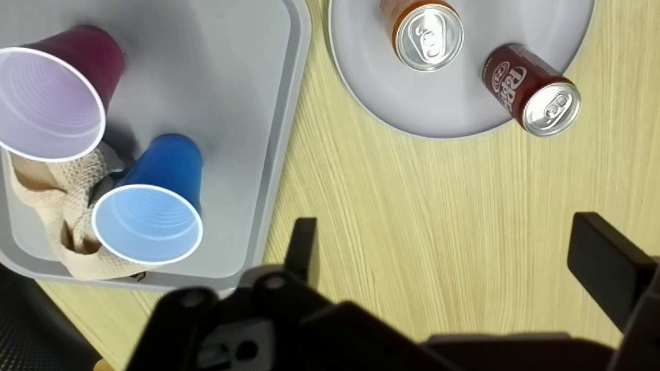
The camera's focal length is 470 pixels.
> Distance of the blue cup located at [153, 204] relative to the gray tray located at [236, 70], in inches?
6.3 inches
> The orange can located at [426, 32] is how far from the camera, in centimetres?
36.2 centimetres
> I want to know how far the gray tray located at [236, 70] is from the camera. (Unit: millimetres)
474 millimetres
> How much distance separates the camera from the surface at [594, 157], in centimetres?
56.6 centimetres
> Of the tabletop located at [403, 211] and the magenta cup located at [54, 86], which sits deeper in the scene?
The tabletop
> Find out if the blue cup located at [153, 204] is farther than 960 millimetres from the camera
Nope
